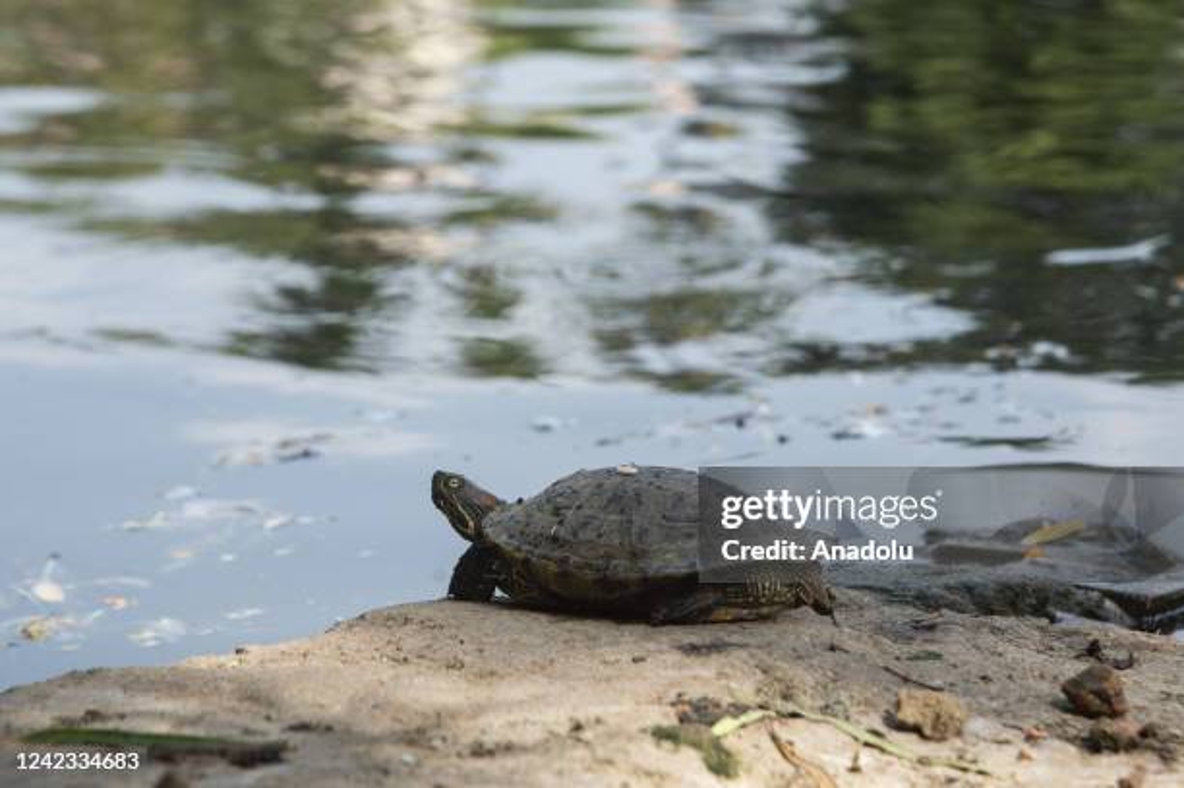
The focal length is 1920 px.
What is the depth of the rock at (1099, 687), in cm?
358.6
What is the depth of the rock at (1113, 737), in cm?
346.1
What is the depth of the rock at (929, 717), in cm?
349.0
